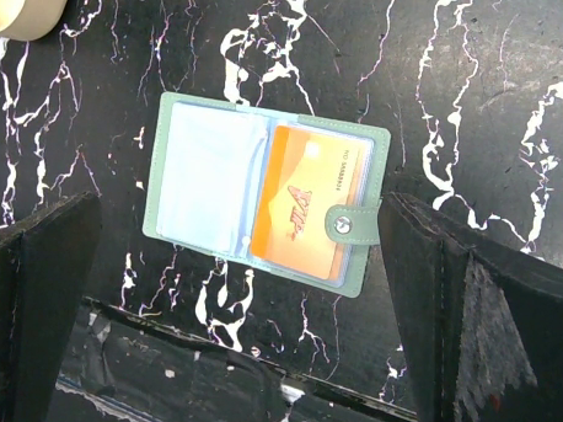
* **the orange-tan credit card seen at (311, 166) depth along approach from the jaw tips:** 9.7 cm.
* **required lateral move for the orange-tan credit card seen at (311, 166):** Right.
